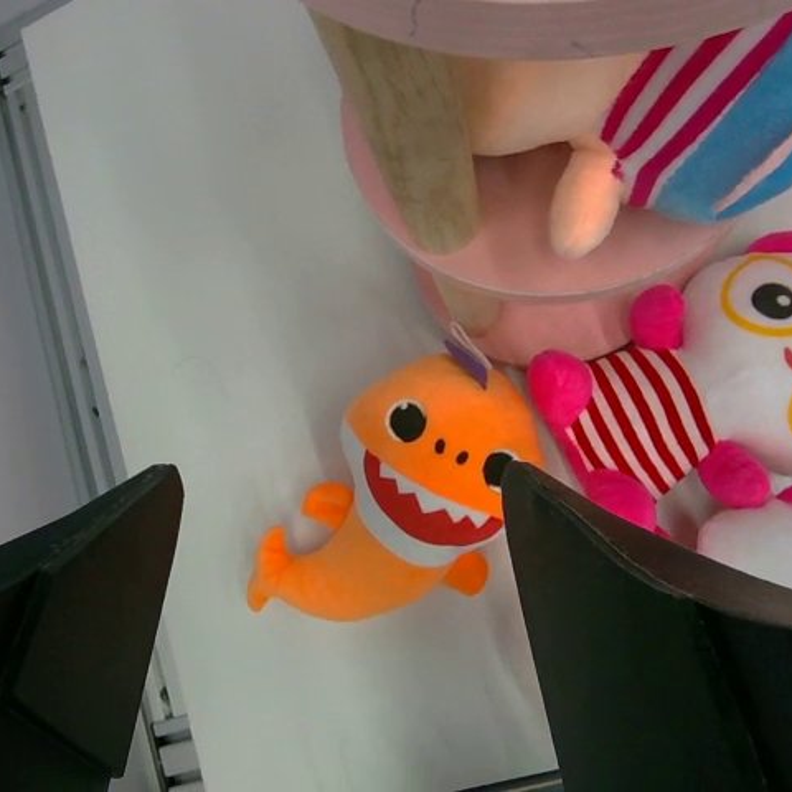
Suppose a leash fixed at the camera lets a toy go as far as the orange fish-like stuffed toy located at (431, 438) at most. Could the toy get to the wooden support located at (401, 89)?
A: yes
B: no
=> A
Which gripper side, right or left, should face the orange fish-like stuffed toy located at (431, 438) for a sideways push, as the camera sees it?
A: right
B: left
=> A
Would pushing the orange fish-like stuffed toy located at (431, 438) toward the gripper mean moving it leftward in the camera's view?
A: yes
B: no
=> A
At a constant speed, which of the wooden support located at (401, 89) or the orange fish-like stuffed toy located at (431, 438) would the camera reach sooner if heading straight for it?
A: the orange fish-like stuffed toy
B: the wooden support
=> B
